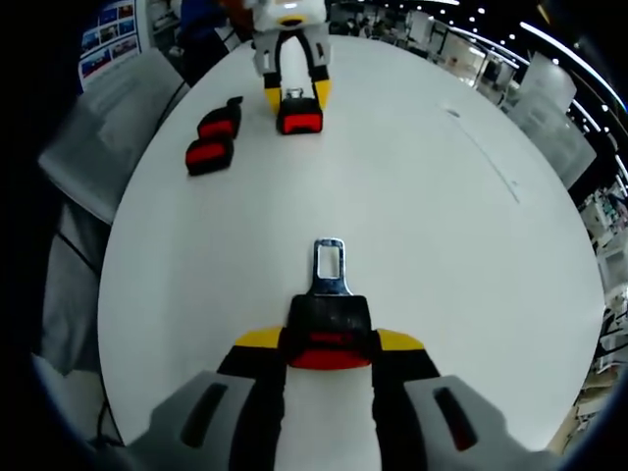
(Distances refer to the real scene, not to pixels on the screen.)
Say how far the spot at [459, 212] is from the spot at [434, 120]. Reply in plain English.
Around 22.2 cm, point to point.
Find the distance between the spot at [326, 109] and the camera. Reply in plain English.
Roughly 26.9 cm from the viewpoint.
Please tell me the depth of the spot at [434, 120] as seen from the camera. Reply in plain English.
Somewhere near 29.4 cm.
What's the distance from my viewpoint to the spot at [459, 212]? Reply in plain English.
It's 19.2 cm away.
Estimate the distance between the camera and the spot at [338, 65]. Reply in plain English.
About 41.8 cm from the camera.
